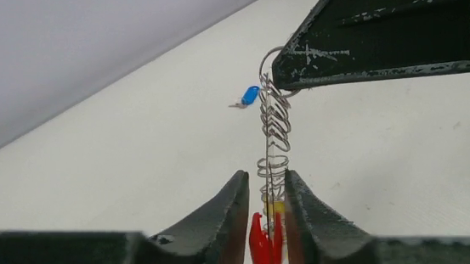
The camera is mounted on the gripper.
Prompt: Q: lateral offset of the blue-capped key near 249,97 from the end effector's fingertips.
Response: Probably 3.6 centimetres to the left.

Prompt: What's the along-axis gap between the gripper tips and the blue-capped key near 249,97?
Response: 33.5 centimetres along the approach axis.

